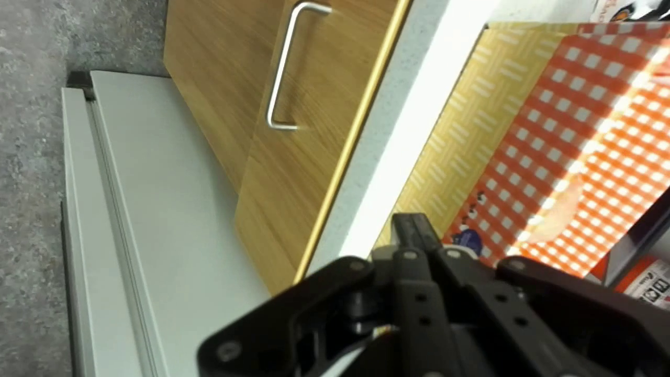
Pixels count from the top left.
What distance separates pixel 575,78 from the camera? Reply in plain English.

That's 18.3 centimetres.

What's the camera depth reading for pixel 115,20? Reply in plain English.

Looks like 88.6 centimetres.

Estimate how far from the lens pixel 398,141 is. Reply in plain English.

About 27.0 centimetres from the camera.

